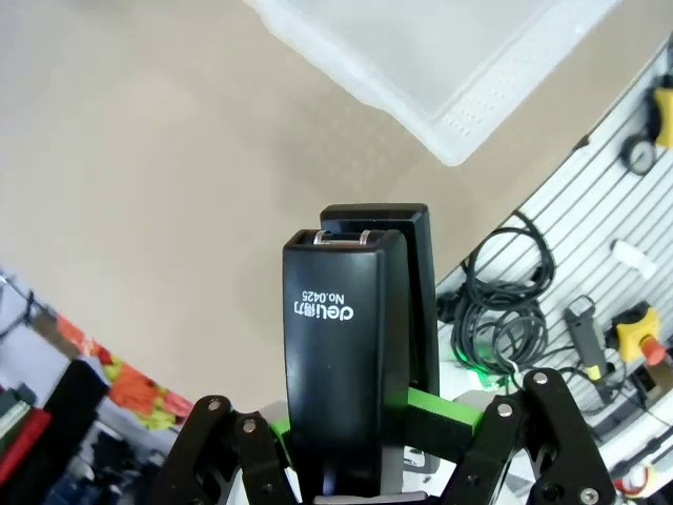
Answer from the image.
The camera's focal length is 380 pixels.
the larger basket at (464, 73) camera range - 265 mm
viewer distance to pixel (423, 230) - 107 mm
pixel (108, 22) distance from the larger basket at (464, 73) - 308 mm
